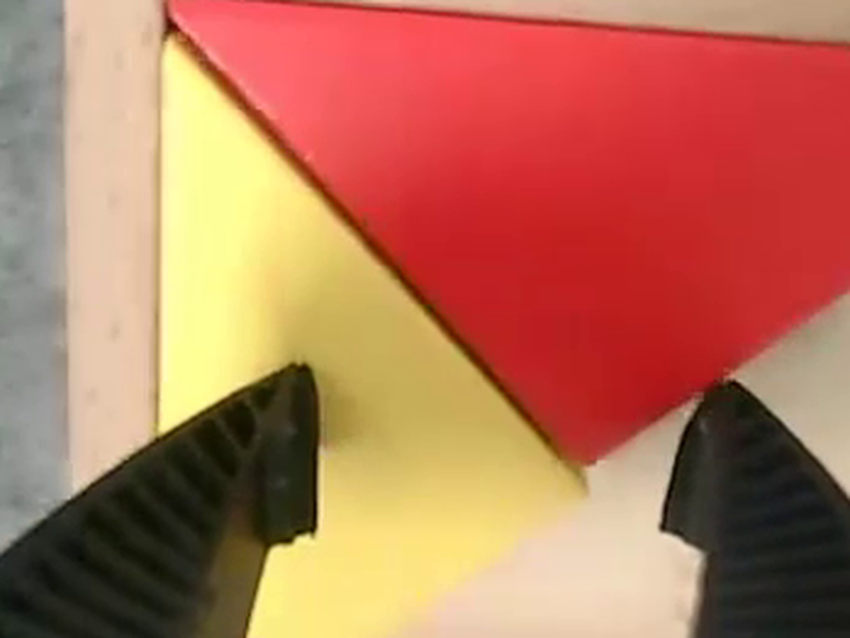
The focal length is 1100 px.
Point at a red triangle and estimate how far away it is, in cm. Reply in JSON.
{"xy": [614, 208], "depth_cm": 11.7}
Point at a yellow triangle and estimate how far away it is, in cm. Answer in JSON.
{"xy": [437, 476], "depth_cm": 12.9}
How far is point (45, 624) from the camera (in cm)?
8.6
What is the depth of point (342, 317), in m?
0.123
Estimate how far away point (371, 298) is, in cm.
12.2
